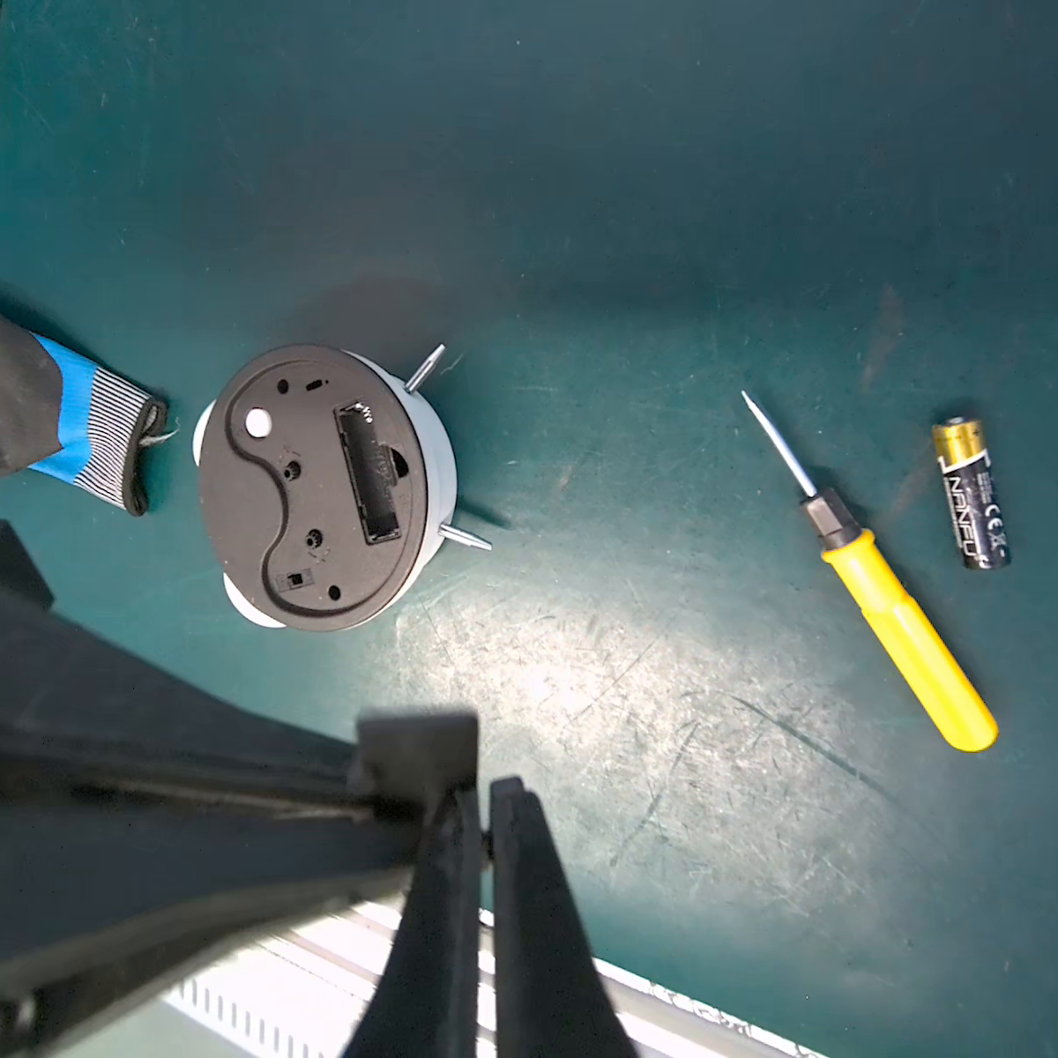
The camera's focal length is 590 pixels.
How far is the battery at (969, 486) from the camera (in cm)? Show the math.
Real span ≈ 5.4 cm
Opposite edges: (954, 418), (988, 569)
Span in pixels = sqrt((988 - 954)^2 + (569 - 418)^2) = 155 px
Depth = focal length * real span / span in pixels = 590 * 5.4 / 155 = 20.6 cm
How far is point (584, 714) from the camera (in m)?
0.278
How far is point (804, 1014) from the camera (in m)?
0.254
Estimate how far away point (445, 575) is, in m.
0.297
